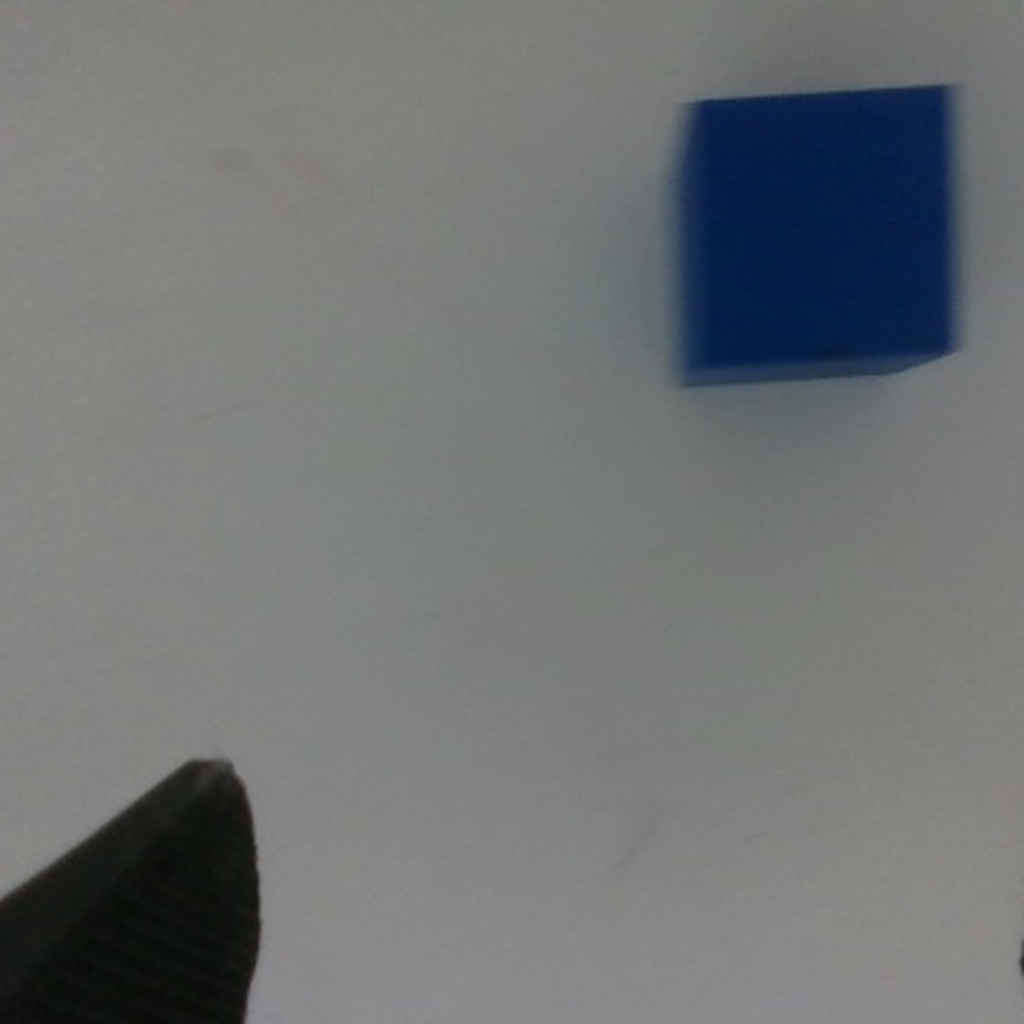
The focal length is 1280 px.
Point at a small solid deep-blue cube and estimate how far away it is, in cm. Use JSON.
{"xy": [814, 172], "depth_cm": 24.2}
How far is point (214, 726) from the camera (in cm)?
29.5
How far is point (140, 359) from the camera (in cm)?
29.6
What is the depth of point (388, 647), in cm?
29.4
